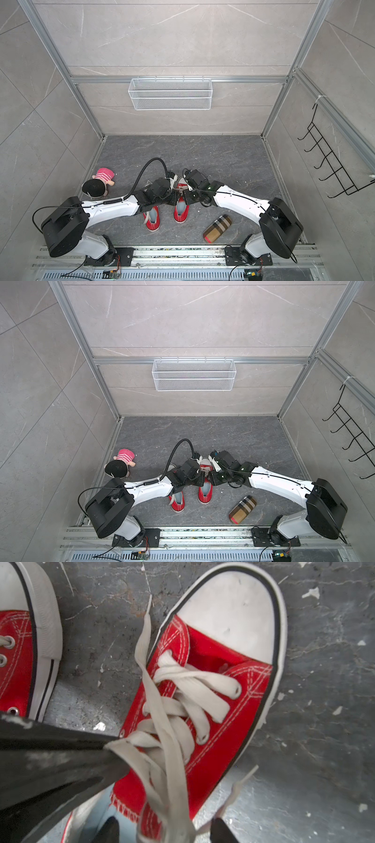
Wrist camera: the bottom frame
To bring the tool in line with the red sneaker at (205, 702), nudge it right.
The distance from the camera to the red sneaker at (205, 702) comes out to 0.12 metres.
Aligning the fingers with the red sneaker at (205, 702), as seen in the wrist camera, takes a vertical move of 0.04 metres up.
